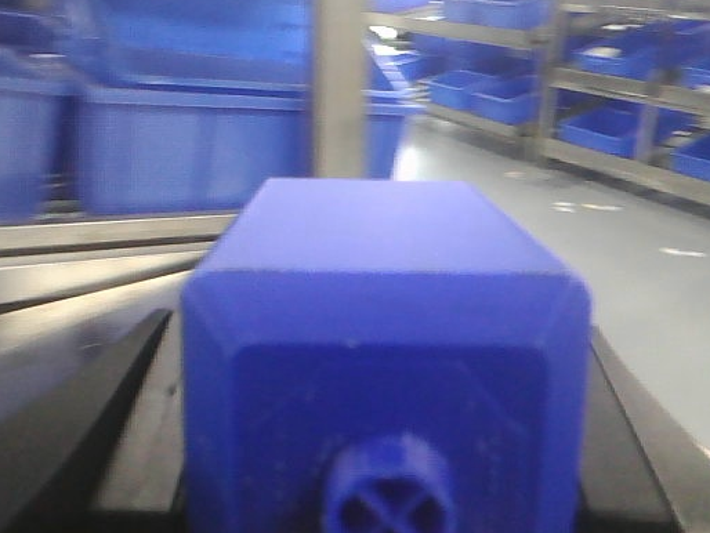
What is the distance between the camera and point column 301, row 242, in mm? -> That's 84 millimetres.
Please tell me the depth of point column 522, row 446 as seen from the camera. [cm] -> I'd say 7.1 centimetres.
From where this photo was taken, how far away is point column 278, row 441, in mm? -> I'd estimate 71 millimetres.
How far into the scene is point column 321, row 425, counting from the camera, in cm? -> About 7.1 centimetres from the camera.
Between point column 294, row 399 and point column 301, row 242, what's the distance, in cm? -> Just about 2.1 centimetres.
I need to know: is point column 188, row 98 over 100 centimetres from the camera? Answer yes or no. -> no
